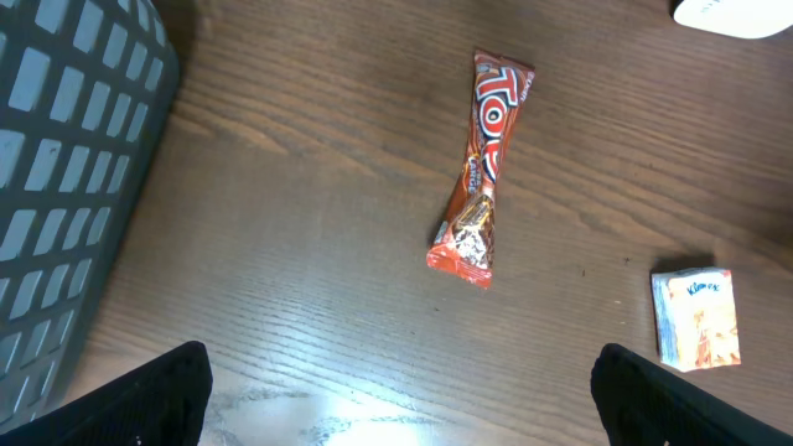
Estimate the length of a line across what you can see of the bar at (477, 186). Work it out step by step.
Actual size ≈ 17.4 cm
Endpoints: (457, 274), (508, 58)
Apparent size = √((508 - 457)² + (274 - 58)²) = 222 px
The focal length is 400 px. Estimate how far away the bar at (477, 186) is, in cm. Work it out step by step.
Distance = focal length × actual size / apparent size = 400 × 17.4 / 222 = 31.4 cm
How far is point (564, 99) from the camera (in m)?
0.329
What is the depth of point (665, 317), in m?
0.323
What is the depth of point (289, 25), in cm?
31.9
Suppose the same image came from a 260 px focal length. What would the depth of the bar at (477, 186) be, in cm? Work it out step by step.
Distance = focal length × actual size / apparent size = 260 × 17.4 / 222 = 20.4 cm
